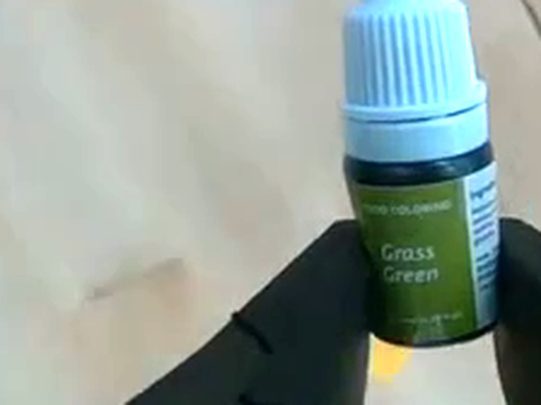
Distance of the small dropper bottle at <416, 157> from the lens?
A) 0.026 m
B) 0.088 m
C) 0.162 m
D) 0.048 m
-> B
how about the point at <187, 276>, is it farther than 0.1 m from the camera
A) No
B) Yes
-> B
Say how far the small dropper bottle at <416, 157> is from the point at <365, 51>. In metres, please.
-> 0.014 m
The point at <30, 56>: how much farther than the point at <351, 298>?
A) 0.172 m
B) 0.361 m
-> A
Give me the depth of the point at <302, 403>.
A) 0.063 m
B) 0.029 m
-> A
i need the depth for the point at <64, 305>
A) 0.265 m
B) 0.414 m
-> A
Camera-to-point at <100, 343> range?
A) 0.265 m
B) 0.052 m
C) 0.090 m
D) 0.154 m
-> A
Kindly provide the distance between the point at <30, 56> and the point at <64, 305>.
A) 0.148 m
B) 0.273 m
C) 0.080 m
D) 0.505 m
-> C
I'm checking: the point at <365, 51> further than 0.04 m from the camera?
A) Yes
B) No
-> A
